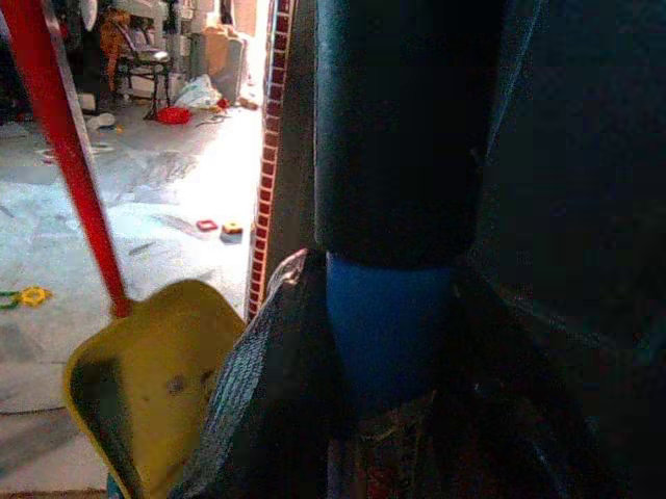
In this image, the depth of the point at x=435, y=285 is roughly 6.3cm.
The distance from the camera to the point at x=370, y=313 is 6.3cm.
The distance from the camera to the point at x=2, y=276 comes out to 128.4cm.
